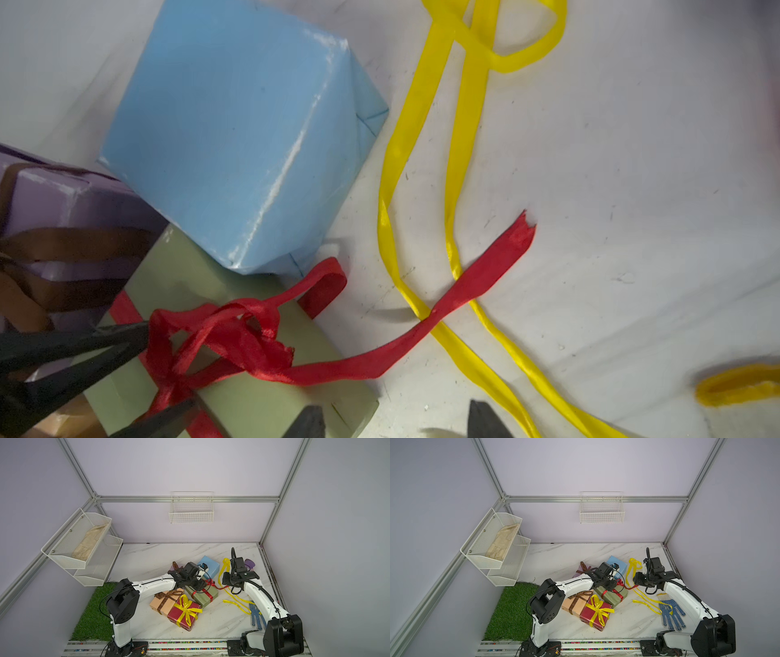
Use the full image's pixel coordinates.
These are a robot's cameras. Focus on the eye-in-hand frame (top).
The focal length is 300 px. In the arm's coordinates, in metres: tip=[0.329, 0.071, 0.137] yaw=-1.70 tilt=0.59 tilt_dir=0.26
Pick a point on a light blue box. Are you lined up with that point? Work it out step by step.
Light blue box: pixel (245, 125)
Going straight down, the gripper lands at: (436, 340)
Gap right in the image ≈ -0.096 m
Gap up in the image ≈ 0.119 m
Image right, in the arm's axes = (cos(yaw), sin(yaw)) = (cos(-1.70), sin(-1.70)) = (-0.129, -0.992)
Image up, in the arm's axes = (-sin(yaw), cos(yaw)) = (0.992, -0.129)
Move = gap right × image right + gap up × image up = -0.096 × (-0.129, -0.992) + 0.119 × (0.992, -0.129) = (0.130, 0.080) m
New position = tip + move = (0.329, 0.071) + (0.130, 0.080) = (0.459, 0.151) m
Length of the move = √(0.130² + 0.080²) = 0.153 m
Lined up (within 0.02 m)? 0.153 ≥ 0.02, so no
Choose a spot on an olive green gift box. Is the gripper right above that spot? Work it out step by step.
Olive green gift box: pixel (256, 405)
Going straight down, the gripper lands at: (436, 340)
Gap right in the image ≈ -0.095 m
Gap up in the image ≈ -0.028 m
Image right, in the arm's axes = (cos(yaw), sin(yaw)) = (cos(-1.70), sin(-1.70)) = (-0.129, -0.992)
Image up, in the arm's axes = (-sin(yaw), cos(yaw)) = (0.992, -0.129)
Move = gap right × image right + gap up × image up = -0.095 × (-0.129, -0.992) + (-0.028) × (0.992, -0.129) = (-0.016, 0.098) m
New position = tip + move = (0.329, 0.071) + (-0.016, 0.098) = (0.313, 0.169) m
Length of the move = √((-0.016)² + 0.098²) = 0.099 m
Lined up (within 0.02 m)? 0.099 ≥ 0.02, so no
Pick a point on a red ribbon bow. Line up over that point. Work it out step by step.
Red ribbon bow: pixel (256, 339)
Going straight down, the gripper lands at: (436, 340)
Gap right in the image ≈ -0.089 m
Gap up in the image ≈ 0.010 m
Image right, in the arm's axes = (cos(yaw), sin(yaw)) = (cos(-1.70), sin(-1.70)) = (-0.129, -0.992)
Image up, in the arm's axes = (-sin(yaw), cos(yaw)) = (0.992, -0.129)
Move = gap right × image right + gap up × image up = -0.089 × (-0.129, -0.992) + 0.010 × (0.992, -0.129) = (0.021, 0.087) m
New position = tip + move = (0.329, 0.071) + (0.021, 0.087) = (0.350, 0.158) m
Length of the move = √(0.021² + 0.087²) = 0.089 m
Lined up to begin with (within 0.02 m)? 0.089 ≥ 0.02, so no
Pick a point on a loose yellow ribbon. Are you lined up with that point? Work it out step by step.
Loose yellow ribbon: pixel (459, 154)
Going straight down, the gripper lands at: (436, 340)
Gap right in the image ≈ 0.017 m
Gap up in the image ≈ 0.120 m
Image right, in the arm's axes = (cos(yaw), sin(yaw)) = (cos(-1.70), sin(-1.70)) = (-0.129, -0.992)
Image up, in the arm's axes = (-sin(yaw), cos(yaw)) = (0.992, -0.129)
Move = gap right × image right + gap up × image up = 0.017 × (-0.129, -0.992) + 0.120 × (0.992, -0.129) = (0.117, -0.032) m
New position = tip + move = (0.329, 0.071) + (0.117, -0.032) = (0.446, 0.039) m
Length of the move = √(0.117² + (-0.032)²) = 0.121 m
Lined up (within 0.02 m)? 0.121 ≥ 0.02, so no
